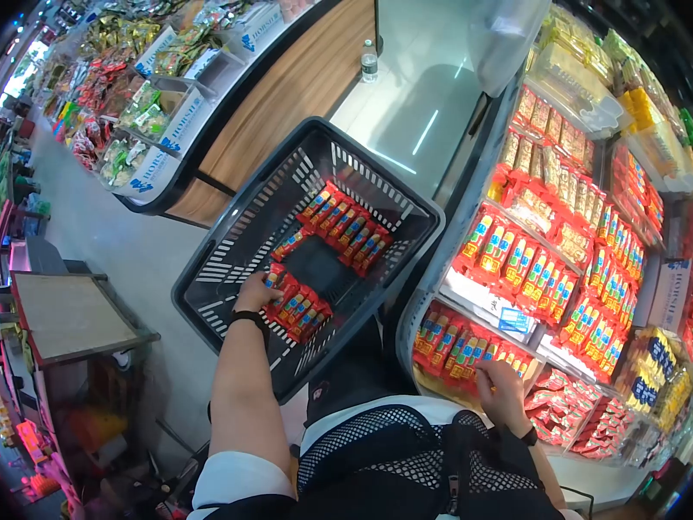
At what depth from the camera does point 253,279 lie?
0.571 m

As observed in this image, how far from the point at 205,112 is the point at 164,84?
229mm

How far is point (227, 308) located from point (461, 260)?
19.76 inches

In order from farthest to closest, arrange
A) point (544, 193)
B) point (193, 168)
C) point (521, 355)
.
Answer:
point (193, 168) → point (521, 355) → point (544, 193)

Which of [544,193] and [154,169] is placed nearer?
[544,193]

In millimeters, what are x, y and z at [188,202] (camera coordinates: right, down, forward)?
(-516, -191, 752)

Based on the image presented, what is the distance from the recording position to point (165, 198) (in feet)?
2.214

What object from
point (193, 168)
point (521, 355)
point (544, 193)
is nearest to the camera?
point (544, 193)

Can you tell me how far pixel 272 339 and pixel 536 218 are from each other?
0.626 m

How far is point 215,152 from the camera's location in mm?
725

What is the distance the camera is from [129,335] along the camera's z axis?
3.629ft

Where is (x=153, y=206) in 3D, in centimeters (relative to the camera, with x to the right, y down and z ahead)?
(-60.2, -16.8, 66.5)

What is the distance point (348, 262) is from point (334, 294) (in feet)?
0.306

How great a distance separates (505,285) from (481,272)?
60 millimetres

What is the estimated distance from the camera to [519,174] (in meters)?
0.409

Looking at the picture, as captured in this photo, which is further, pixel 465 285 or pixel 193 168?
pixel 193 168

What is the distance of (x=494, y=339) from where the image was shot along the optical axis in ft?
1.529

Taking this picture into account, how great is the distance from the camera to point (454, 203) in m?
0.562

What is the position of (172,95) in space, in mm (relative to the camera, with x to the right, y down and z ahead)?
(-498, -474, 536)

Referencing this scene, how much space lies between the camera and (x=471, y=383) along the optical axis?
443 mm

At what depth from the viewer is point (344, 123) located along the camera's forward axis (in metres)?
1.310

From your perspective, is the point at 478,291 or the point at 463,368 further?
the point at 478,291

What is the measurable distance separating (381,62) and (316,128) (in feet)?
4.265
